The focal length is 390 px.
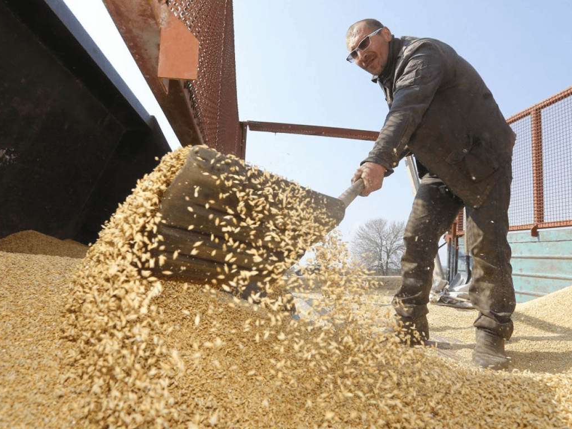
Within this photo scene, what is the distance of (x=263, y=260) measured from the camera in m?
1.38

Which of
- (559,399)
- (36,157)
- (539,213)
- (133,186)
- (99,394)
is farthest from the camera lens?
(539,213)

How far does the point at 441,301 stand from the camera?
12.1ft

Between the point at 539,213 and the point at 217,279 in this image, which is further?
the point at 539,213

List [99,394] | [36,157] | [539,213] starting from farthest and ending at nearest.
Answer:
[539,213] > [36,157] > [99,394]

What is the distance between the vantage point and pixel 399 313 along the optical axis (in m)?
2.25

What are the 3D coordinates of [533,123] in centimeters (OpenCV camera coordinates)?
(255, -94, 396)

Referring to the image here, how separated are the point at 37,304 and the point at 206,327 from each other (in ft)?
1.87

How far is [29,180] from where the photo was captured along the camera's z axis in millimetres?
1990

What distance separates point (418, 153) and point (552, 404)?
53.9 inches

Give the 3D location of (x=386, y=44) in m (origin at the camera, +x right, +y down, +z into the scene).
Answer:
(0.59, -0.99, 2.26)

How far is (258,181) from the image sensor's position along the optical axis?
1.35 m

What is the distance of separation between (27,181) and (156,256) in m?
1.14

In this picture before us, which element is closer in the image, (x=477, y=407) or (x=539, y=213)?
(x=477, y=407)

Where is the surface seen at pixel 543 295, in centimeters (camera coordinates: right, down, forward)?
(242, 76, 361)

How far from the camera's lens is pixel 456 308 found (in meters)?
3.57

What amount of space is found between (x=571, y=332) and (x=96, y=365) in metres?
2.72

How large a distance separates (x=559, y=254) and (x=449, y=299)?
1065 millimetres

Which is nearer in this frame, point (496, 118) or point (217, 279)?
point (217, 279)

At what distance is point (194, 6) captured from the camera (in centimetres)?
173

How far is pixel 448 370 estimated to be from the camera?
1.38 m

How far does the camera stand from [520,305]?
3274 millimetres

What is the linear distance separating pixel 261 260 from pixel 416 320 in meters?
1.27
